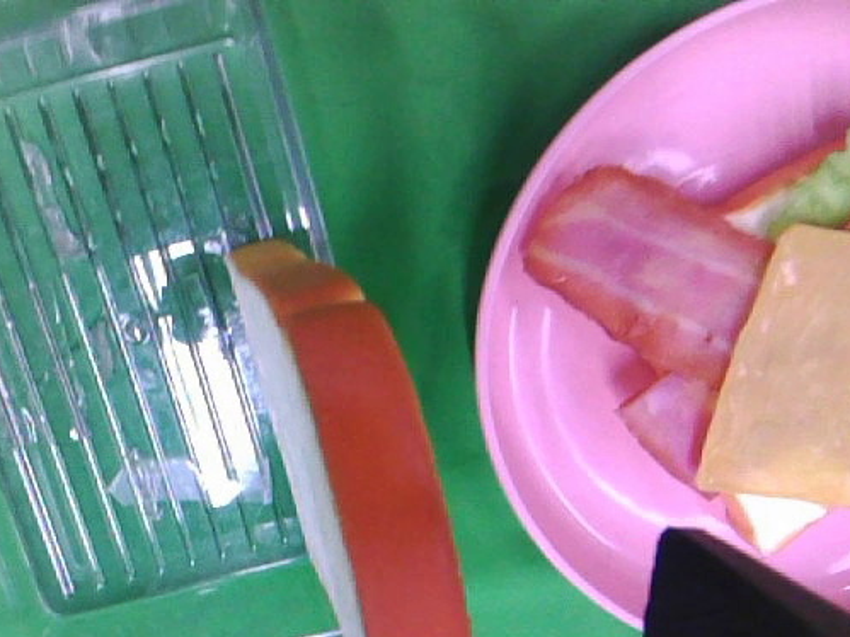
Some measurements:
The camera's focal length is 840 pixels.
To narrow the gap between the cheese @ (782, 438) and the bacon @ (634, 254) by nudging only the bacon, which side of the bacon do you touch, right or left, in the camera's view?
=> left
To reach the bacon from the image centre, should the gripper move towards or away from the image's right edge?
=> towards
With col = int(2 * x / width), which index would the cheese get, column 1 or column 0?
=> column 1
